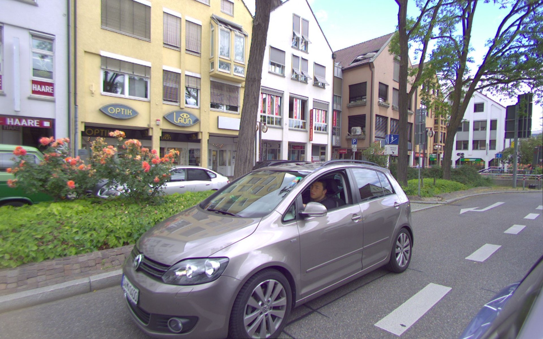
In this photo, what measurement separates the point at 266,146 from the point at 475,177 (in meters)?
16.1

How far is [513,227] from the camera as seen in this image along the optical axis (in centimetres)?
685

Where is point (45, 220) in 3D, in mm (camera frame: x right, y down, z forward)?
(-3398, 803, 4281)

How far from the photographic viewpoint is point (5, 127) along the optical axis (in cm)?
1444

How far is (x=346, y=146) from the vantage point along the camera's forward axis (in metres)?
31.0

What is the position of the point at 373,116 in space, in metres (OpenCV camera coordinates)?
(10.73, -4.85, 28.44)

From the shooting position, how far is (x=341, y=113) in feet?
102

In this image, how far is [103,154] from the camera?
5.28 meters

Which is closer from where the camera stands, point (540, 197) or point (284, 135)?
point (540, 197)

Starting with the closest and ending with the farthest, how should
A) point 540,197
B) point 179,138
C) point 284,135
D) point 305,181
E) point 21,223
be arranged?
point 305,181
point 21,223
point 540,197
point 179,138
point 284,135

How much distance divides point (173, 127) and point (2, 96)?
25.6 ft

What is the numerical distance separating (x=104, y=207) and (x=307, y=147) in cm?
2179

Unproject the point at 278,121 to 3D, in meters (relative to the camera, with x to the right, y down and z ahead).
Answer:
(0.87, -3.57, 23.40)

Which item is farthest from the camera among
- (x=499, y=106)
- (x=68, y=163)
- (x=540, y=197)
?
(x=499, y=106)

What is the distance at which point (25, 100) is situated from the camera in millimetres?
12887

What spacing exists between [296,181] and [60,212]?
415cm

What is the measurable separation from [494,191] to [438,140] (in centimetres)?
2656

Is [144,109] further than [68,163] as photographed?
Yes

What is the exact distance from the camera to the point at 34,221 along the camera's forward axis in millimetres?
4262

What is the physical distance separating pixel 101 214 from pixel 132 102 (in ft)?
42.3

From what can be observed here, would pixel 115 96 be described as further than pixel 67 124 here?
Yes

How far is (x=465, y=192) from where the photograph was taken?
14.5 m

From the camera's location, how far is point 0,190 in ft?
20.7
